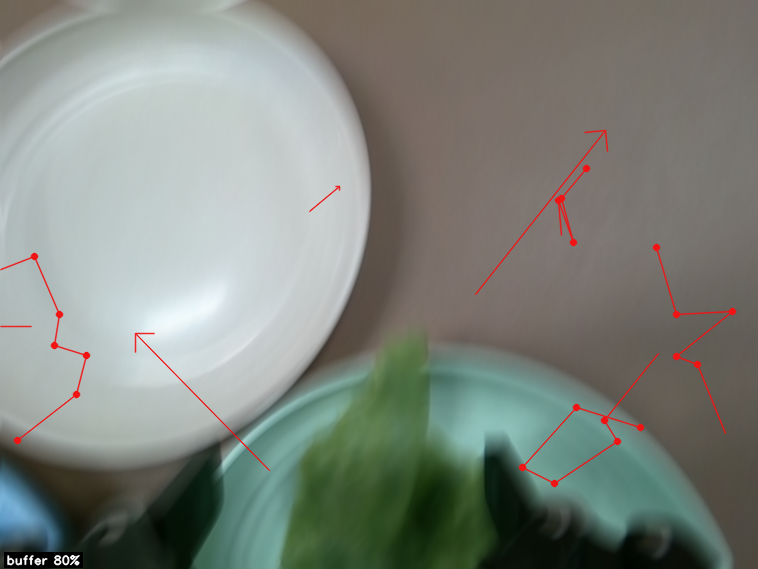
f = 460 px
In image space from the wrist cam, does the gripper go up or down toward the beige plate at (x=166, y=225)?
Up.
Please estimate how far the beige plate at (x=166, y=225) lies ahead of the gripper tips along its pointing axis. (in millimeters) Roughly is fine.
55 millimetres.
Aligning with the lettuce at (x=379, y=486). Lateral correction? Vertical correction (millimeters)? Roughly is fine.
Right: 10 millimetres, then down: 8 millimetres.
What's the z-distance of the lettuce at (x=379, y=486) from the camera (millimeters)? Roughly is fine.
157 millimetres.
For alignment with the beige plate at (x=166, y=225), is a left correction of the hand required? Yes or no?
Yes.
